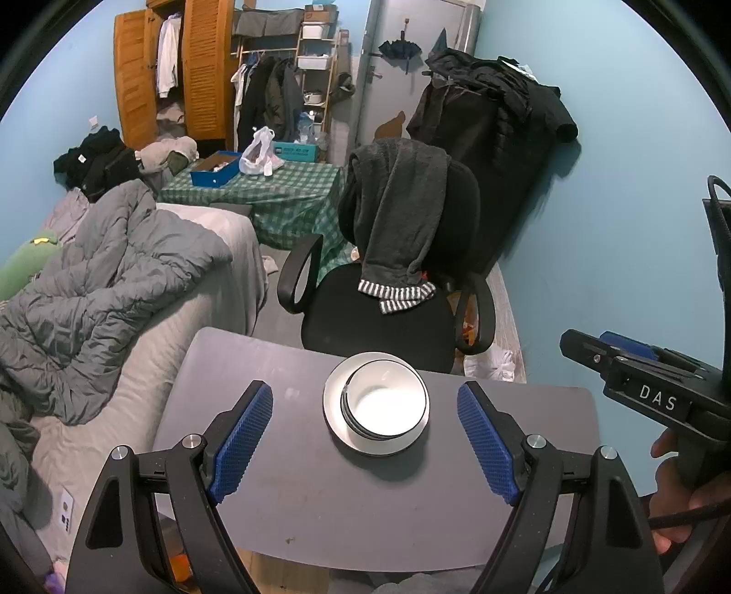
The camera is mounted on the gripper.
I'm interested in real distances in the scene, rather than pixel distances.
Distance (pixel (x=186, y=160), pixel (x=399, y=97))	198.0 centimetres
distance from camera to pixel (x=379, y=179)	76.1 centimetres
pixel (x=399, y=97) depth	211.9 centimetres
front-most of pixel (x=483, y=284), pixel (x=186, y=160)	Pixel (x=483, y=284)
